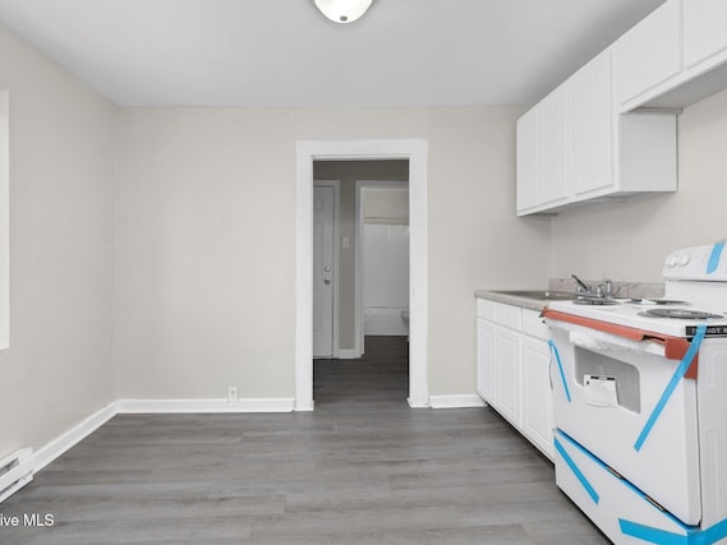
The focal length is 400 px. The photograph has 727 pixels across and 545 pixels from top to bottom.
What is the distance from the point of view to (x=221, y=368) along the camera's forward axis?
120 inches

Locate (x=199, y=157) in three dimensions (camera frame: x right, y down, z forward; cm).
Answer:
(-127, -89, 303)

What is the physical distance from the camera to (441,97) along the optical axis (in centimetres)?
297

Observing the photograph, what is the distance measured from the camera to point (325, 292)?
4.82 metres

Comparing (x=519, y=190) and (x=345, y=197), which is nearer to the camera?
(x=519, y=190)

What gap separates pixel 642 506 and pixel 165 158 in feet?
11.1

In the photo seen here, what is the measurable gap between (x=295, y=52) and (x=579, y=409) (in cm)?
236

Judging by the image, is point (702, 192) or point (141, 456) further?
point (141, 456)

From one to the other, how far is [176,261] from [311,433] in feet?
5.39

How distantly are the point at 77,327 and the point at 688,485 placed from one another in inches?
124

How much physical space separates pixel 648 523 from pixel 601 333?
25.0 inches

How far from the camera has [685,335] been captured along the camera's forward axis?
1240 mm

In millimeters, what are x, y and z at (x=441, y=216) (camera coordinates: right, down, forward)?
(609, -444, 3169)

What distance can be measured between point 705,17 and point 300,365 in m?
2.87

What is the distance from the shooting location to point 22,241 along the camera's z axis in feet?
6.70

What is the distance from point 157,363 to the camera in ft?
9.85

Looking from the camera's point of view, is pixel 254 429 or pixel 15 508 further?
pixel 254 429

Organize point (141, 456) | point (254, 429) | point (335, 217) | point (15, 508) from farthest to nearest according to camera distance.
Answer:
1. point (335, 217)
2. point (254, 429)
3. point (141, 456)
4. point (15, 508)

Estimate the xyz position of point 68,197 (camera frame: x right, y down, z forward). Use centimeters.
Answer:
(-186, -48, 242)

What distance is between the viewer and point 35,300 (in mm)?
2140

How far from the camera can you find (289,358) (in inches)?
121

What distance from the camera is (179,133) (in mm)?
3017

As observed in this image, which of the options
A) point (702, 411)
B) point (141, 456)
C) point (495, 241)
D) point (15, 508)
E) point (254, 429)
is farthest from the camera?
point (495, 241)
